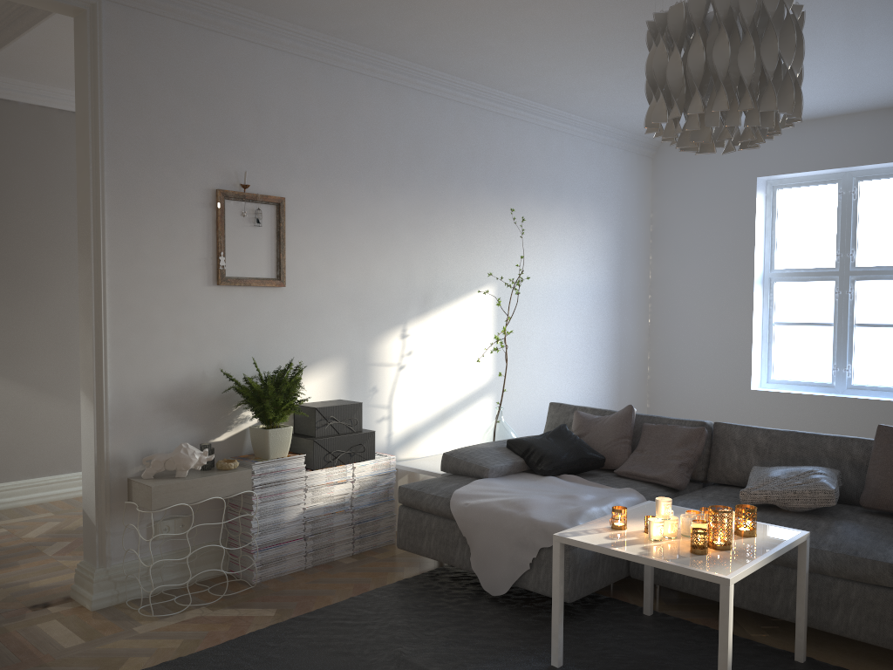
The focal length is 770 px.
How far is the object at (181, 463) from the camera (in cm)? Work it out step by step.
Edges: (141, 475), (208, 451)
Actual size ≈ 32.0 cm
Size in the image = √((208 - 141)² + (475 - 451)²) = 71 px
Depth = focal length × actual size / size in the image = 770 × 32.0 / 71 = 347.0 cm
